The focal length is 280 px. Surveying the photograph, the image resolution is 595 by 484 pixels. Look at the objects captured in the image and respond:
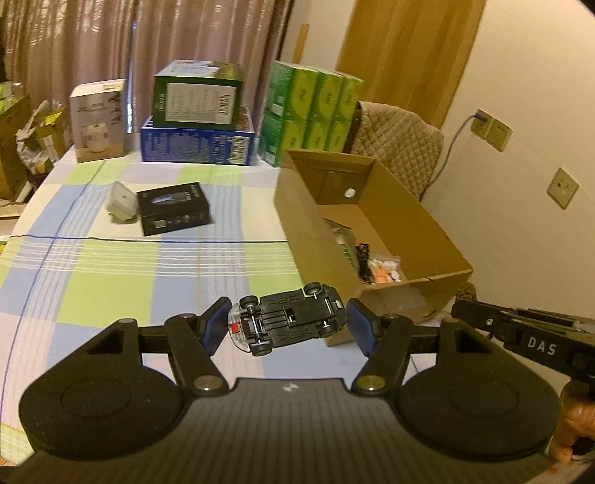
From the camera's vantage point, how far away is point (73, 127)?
471 millimetres

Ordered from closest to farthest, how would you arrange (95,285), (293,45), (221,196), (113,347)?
1. (113,347)
2. (95,285)
3. (221,196)
4. (293,45)

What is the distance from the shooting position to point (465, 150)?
32.52 inches

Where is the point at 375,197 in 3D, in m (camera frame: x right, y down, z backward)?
(0.186, -0.083, -0.585)

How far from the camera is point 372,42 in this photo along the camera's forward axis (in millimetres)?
666

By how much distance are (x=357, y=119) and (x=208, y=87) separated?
1.564 feet

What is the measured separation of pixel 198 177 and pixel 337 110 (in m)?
0.40

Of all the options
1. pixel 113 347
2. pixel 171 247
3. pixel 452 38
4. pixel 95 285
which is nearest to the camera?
pixel 113 347

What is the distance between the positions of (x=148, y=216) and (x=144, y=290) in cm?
12.5

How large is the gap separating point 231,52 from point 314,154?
3.874 feet

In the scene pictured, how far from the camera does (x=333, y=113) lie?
0.69 meters

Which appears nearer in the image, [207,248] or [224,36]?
[207,248]

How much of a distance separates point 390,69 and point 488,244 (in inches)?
26.00

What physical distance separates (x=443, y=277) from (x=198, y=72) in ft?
2.06

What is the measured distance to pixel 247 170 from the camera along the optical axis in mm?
661

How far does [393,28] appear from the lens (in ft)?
2.09

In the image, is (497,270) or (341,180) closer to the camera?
(341,180)

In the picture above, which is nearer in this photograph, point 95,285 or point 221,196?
point 95,285

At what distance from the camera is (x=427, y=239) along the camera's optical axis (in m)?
0.44

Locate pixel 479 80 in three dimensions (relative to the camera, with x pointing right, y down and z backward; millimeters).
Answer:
(679, -557, -702)

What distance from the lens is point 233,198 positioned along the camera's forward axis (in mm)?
569

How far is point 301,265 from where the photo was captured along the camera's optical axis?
0.44 meters

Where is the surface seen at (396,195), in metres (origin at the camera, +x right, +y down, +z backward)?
(0.210, -0.080, -0.513)
